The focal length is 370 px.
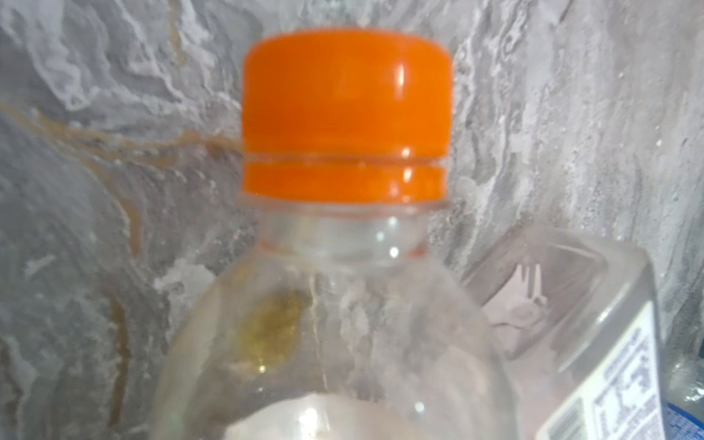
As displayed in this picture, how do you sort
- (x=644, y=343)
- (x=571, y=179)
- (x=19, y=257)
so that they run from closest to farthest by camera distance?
(x=19, y=257), (x=644, y=343), (x=571, y=179)

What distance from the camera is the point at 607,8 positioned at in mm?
145

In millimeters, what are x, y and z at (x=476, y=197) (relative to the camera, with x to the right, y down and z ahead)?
(41, -6, 128)

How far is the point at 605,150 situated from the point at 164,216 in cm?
16.5

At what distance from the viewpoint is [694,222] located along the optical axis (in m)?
0.216

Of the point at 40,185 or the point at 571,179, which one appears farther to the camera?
the point at 571,179

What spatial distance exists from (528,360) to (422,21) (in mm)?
88

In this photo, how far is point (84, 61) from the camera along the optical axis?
0.071 meters

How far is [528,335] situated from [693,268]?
19.5cm

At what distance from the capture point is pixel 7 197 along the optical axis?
67mm

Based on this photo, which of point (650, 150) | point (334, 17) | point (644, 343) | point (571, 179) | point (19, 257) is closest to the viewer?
point (19, 257)

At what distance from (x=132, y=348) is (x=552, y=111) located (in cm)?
14.8

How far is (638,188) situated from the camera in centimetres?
17.9

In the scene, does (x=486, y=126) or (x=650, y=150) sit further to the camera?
(x=650, y=150)

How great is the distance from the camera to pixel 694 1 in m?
0.172

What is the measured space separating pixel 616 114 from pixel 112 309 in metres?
0.185

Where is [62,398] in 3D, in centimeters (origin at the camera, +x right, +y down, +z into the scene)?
(-6.4, 3.7, 7.4)

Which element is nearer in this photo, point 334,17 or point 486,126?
point 334,17

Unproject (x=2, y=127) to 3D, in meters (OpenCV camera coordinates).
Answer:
(-0.063, -0.015, 0.065)

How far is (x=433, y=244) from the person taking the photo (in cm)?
12.2

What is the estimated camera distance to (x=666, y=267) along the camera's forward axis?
0.692 feet

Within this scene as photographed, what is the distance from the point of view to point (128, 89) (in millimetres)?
75

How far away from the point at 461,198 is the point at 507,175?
0.84 inches
